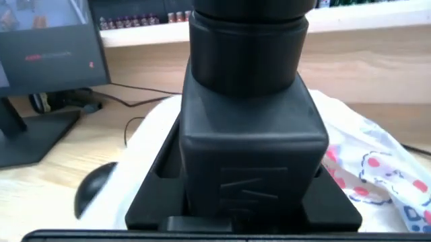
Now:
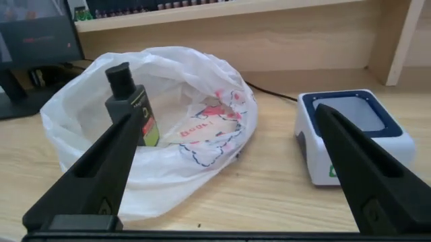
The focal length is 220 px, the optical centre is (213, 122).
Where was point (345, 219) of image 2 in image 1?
out of view
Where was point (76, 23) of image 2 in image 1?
[102, 34]
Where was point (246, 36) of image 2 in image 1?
[334, 57]
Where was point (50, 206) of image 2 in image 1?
on the gripper
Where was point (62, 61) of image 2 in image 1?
[80, 87]
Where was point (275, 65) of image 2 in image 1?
[368, 95]
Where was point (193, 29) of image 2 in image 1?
hidden
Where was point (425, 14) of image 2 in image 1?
out of view
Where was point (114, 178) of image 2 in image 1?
on the gripper
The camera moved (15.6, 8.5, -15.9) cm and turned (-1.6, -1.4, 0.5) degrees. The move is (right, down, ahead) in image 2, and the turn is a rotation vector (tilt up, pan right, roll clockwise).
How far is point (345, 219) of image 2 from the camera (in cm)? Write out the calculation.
In image 1: out of view, so can't triangulate
Estimated depth ≈ 22.8 cm
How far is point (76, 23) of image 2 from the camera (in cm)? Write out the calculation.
In image 1: (102, 34)
Lens distortion: small
With the camera's turn undone = (102, 34) rotated by (1.6, 1.4, -0.5) degrees = (107, 29)
Parallax in x = 107 - 76 = 31 px
Pixels from centre = 107 - 213 = -106 px
Depth = (focal length × move right - pixels from centre × move ahead) / parallax = (220 × 15.6 - (-106) × (-15.9)) / 31 = (3432 - 1685.4) / 31 = 1746.6 / 31 = 56.3 cm
